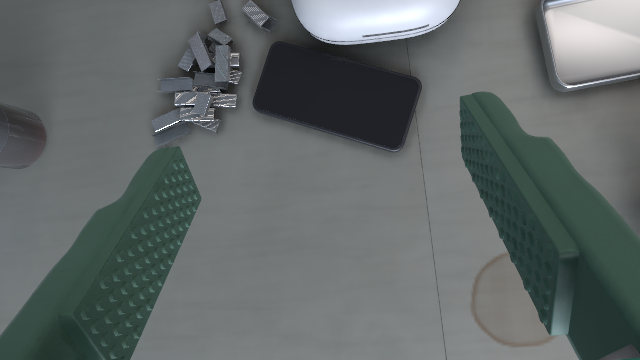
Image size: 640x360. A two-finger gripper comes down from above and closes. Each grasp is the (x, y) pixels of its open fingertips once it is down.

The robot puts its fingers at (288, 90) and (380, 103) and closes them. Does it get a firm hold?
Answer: No

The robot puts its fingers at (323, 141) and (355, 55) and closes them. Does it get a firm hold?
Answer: Yes

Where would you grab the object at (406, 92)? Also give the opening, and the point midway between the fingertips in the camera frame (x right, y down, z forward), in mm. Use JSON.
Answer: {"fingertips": [[320, 141], [349, 51]], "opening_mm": 90, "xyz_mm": [14, -79, 417]}

